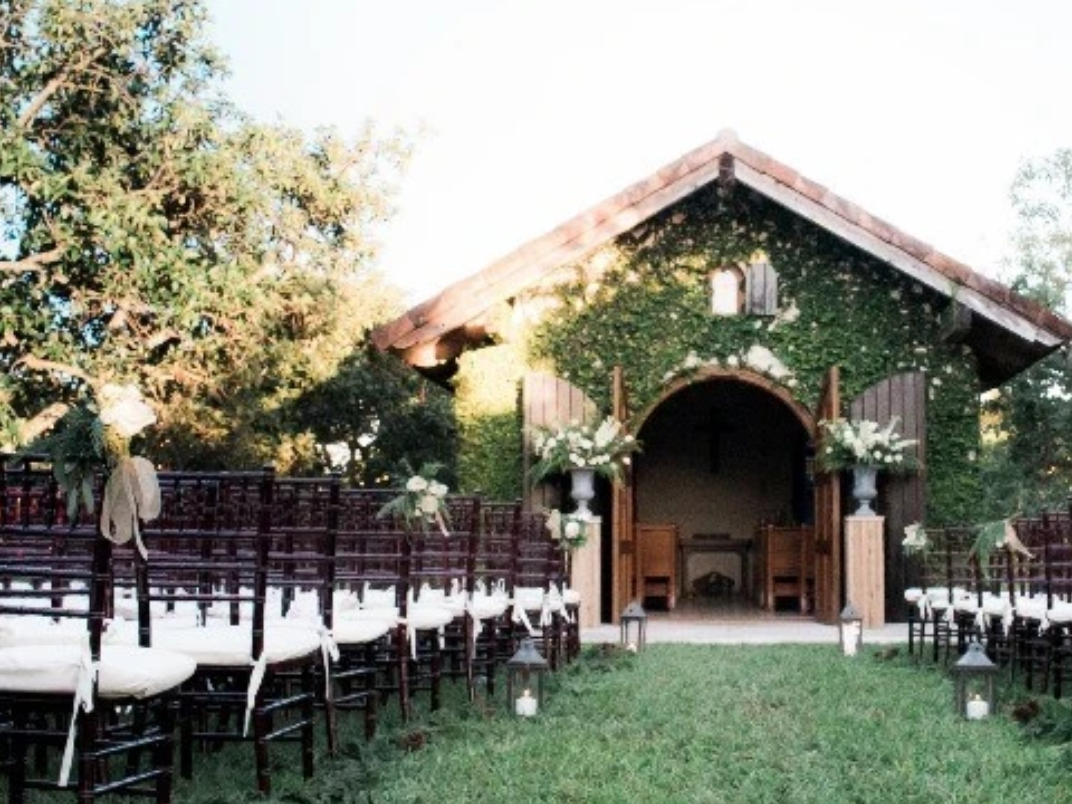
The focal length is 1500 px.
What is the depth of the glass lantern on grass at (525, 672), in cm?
720.7
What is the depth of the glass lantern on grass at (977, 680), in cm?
703.5
